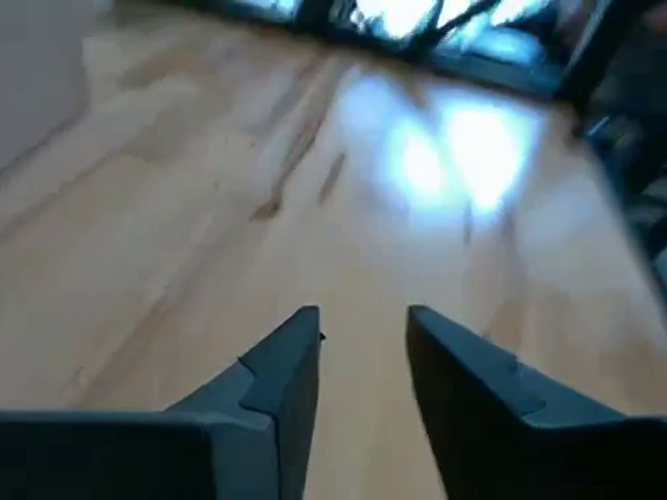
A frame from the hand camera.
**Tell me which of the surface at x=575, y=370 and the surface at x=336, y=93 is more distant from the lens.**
the surface at x=336, y=93

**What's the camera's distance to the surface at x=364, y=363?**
0.234 m

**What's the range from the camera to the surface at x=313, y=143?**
0.411 m

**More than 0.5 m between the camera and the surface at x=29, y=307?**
no

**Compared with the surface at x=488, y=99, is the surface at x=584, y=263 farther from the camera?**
no

